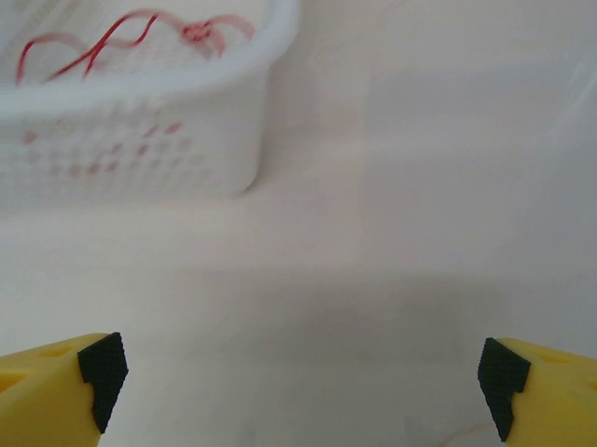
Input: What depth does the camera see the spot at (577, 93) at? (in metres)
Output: 0.245 m
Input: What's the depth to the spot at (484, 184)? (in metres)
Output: 0.209 m
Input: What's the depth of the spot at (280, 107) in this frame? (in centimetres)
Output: 26.7 cm
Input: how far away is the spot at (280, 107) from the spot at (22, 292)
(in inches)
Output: 7.8 in
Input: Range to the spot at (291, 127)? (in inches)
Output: 10.0 in
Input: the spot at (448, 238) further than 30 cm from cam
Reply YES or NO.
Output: NO
